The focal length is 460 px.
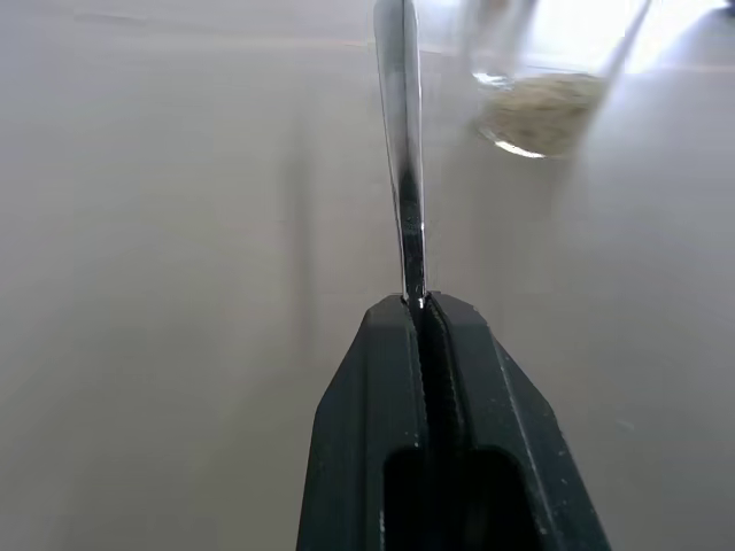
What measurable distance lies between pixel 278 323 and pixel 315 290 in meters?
0.016

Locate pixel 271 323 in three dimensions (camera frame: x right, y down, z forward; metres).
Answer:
(-0.028, 0.013, 0.132)

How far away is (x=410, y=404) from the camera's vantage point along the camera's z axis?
6.2 cm

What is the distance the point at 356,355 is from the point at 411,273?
0.036 meters

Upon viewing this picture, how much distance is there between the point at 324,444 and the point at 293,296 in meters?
0.083

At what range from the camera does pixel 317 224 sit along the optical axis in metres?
0.160

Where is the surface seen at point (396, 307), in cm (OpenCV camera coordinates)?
(0.5, 0.5, 8.4)

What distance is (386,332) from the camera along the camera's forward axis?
0.074 metres

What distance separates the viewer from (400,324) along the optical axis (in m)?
0.076

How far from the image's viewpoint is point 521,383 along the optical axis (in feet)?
0.218

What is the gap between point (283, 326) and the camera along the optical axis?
13.1 centimetres

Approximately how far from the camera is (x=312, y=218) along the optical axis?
0.162m

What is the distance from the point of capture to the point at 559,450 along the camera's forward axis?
59 millimetres

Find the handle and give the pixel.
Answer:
(405, 160)
